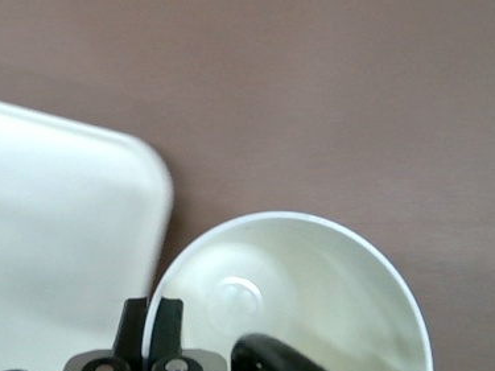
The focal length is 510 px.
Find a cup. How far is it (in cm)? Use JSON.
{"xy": [292, 276], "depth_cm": 20.5}
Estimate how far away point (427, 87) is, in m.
0.269
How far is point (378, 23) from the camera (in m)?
0.273
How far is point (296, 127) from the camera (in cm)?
27.1
